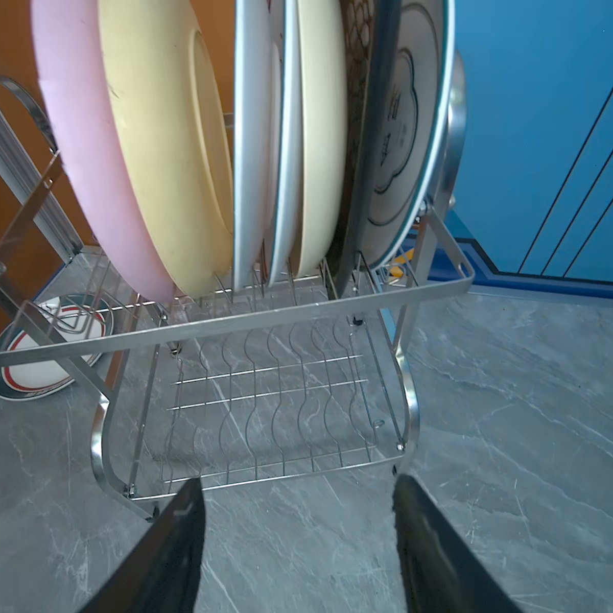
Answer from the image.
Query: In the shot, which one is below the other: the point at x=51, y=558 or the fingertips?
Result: the point at x=51, y=558
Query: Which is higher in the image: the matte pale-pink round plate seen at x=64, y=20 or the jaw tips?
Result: the matte pale-pink round plate seen at x=64, y=20
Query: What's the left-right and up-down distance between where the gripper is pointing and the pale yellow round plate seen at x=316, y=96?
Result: right: 1.0 cm; up: 9.3 cm
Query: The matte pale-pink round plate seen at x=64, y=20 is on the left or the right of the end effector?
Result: left
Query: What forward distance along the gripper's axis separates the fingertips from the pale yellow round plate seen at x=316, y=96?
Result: 11.3 cm
